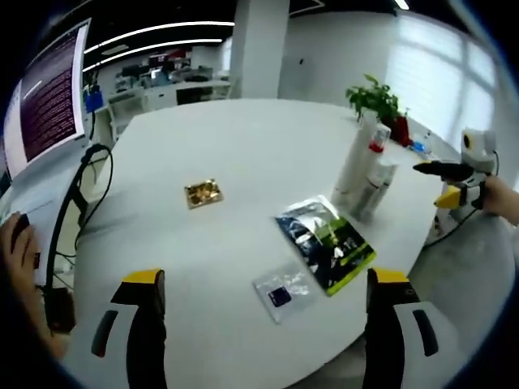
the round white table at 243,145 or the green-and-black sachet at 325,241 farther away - The round white table
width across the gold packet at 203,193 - 7 centimetres
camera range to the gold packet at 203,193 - 31 centimetres
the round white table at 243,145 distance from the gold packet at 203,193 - 22 centimetres
